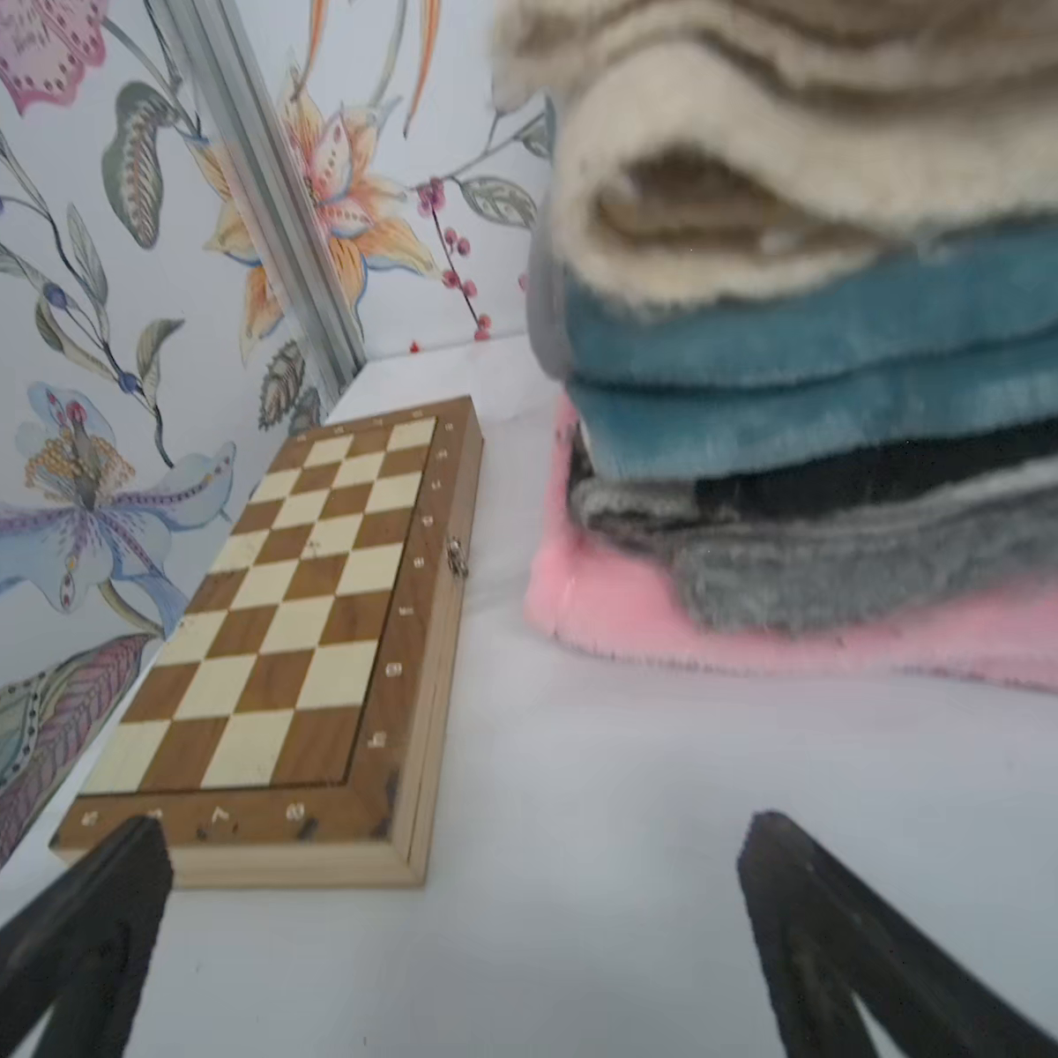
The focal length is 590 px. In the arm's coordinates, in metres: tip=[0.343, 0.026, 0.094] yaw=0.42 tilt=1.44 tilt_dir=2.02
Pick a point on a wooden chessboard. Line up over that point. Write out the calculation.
Wooden chessboard: at (275, 747)
Going straight down, the gripper lands at: (553, 1045)
Error right in the picture ≈ -0.077 m
Error up in the picture ≈ 0.071 m
Picture right, in the arm's axes = (cos(yaw), sin(yaw)) = (cos(0.42), sin(0.42)) = (0.913, 0.408)
Picture up, in the arm's axes = (-sin(yaw), cos(yaw)) = (-0.408, 0.913)
Move = error right · picture right + error up · picture up = -0.077 · (0.913, 0.408) + 0.071 · (-0.408, 0.913) = (-0.099, 0.033) m
Goal = tip + move = (0.343, 0.026) + (-0.099, 0.033) = (0.244, 0.059) m
Distance to move = √((-0.099)² + 0.033²) = 0.104 m
Lined up before the move (within 0.02 m)? 0.104 ≥ 0.02, so no
